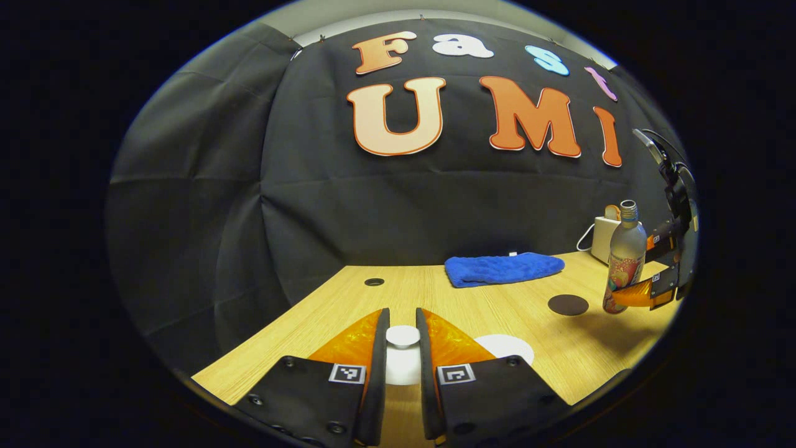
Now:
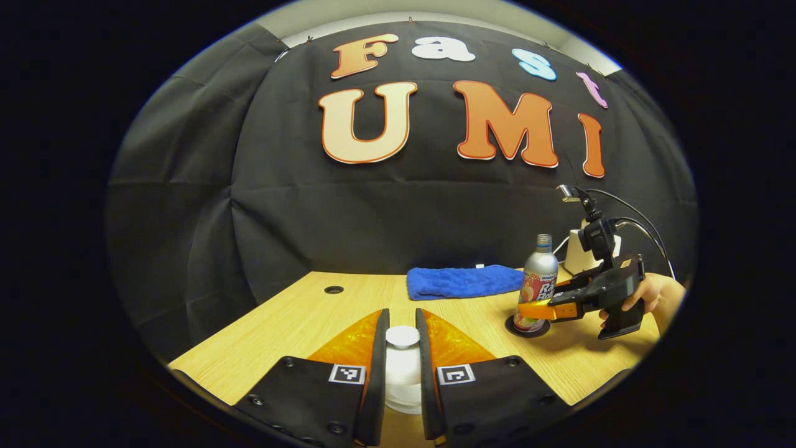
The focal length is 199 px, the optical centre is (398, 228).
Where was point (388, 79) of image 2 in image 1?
[414, 75]
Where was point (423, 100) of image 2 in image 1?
[452, 94]
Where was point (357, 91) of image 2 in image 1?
[386, 86]
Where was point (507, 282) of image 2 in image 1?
[543, 267]
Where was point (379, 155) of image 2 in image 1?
[414, 147]
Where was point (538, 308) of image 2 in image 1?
moved
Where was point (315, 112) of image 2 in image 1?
[344, 107]
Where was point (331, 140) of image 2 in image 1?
[363, 134]
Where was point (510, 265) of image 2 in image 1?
[542, 252]
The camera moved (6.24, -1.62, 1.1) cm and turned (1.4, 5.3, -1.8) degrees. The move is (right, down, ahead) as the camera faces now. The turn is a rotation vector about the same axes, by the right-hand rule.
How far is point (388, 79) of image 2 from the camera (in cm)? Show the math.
In image 1: (414, 75)
Lens distortion: too large to triangulate
Depth by eye ~ 48.6 cm
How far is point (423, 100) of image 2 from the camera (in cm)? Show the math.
In image 1: (452, 94)
Lens distortion: too large to triangulate
Depth by eye ~ 49.1 cm
